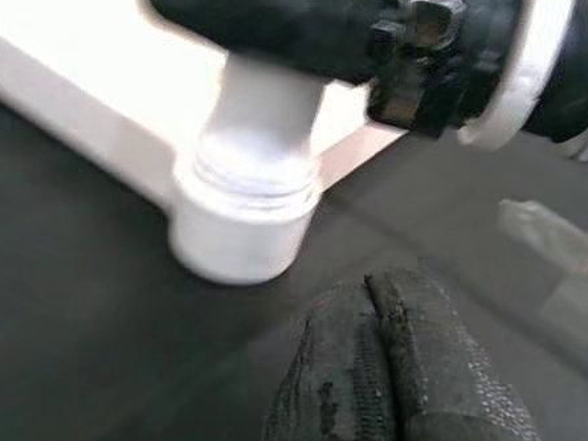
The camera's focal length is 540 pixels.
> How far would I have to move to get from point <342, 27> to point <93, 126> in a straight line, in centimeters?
14.6 cm
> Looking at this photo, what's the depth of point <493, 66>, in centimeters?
The depth is 12.9 cm.
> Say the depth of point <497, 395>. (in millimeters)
Somewhere near 62 mm.
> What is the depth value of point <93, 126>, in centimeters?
It's roughly 23.7 cm from the lens.
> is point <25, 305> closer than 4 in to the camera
no
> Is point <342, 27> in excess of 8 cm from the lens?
yes
